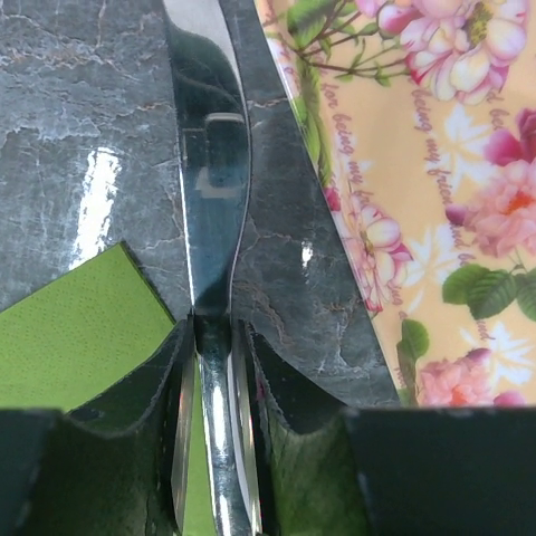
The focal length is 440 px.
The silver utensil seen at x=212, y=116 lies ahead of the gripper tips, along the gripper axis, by 36 mm.
